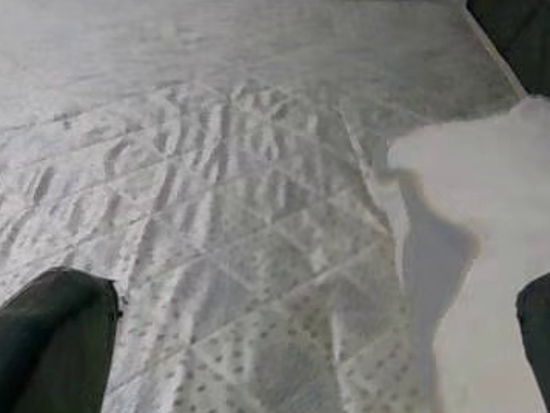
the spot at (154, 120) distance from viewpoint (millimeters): 939
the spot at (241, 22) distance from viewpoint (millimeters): 1286
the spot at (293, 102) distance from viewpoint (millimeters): 1008
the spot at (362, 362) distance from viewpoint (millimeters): 588
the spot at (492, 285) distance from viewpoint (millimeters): 481
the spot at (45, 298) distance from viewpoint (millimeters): 82
